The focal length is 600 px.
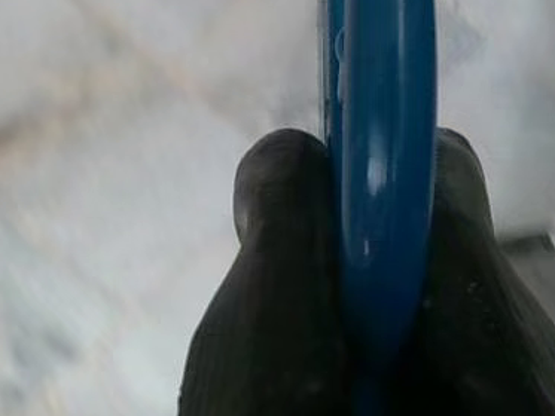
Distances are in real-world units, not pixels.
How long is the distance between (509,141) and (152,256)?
1.312ft

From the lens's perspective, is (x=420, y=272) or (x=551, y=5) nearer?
(x=420, y=272)

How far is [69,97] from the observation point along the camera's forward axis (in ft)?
2.175

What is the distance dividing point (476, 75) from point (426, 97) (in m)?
0.602

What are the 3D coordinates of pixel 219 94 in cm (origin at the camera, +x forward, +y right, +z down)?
(64.6, -6.1, -12.3)

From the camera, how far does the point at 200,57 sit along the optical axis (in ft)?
2.115

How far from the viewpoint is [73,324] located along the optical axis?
0.681 m

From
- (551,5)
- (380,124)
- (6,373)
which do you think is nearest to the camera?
(380,124)

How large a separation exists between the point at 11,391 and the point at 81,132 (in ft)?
0.977

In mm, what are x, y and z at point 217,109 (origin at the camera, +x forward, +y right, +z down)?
(647, -63, -107)

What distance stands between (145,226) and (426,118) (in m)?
0.624

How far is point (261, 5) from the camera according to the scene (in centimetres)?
63.3

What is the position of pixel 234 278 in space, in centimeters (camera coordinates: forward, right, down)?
(6.8, -0.5, 0.8)

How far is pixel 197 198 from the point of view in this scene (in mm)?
655

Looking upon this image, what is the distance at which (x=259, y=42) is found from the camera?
2.089 feet

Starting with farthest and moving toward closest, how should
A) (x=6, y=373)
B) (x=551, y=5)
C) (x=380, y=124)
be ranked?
(x=6, y=373)
(x=551, y=5)
(x=380, y=124)

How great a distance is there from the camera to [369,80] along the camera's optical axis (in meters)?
0.060

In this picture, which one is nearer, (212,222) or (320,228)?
(320,228)

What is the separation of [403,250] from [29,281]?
68.9 centimetres

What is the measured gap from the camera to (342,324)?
63 mm

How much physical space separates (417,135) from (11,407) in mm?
744

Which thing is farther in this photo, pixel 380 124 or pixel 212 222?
pixel 212 222

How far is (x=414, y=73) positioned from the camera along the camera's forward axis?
0.059 metres
